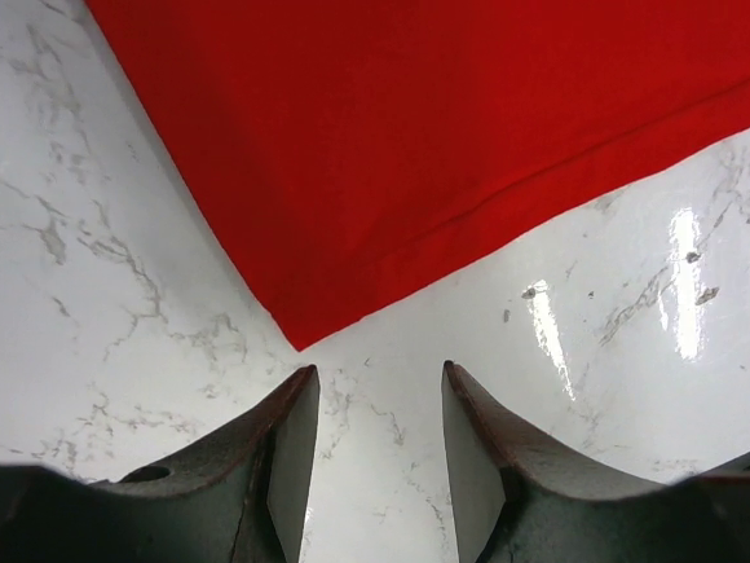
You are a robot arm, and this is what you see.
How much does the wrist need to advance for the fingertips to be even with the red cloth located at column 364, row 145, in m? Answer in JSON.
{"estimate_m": 0.049}
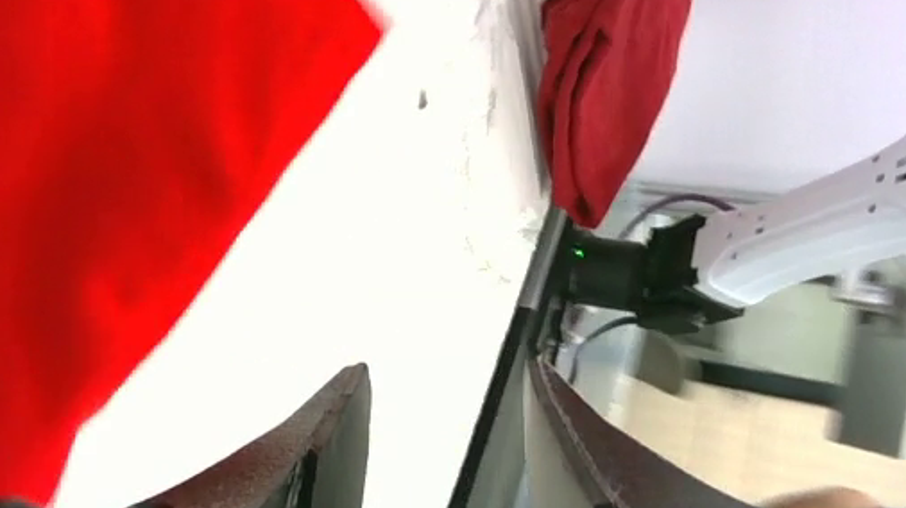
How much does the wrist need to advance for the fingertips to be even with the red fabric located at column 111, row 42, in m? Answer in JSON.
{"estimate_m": 0.080}
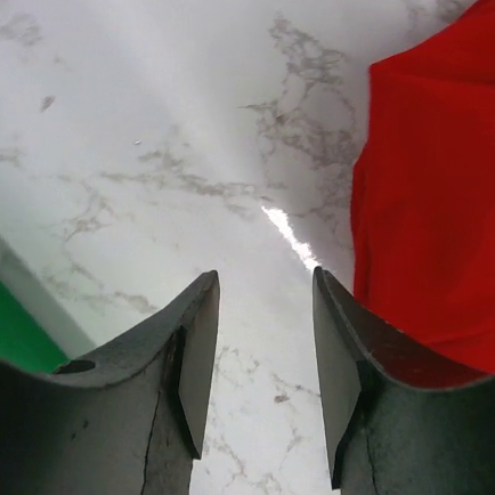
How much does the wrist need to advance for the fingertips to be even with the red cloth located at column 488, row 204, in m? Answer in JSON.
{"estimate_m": 0.040}
